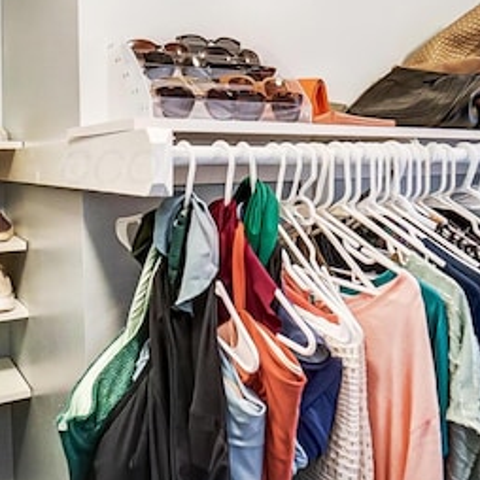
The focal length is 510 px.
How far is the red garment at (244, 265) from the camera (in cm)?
70.9
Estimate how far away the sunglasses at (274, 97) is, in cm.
96.4
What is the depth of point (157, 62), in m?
0.905
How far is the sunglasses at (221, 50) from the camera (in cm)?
100.3
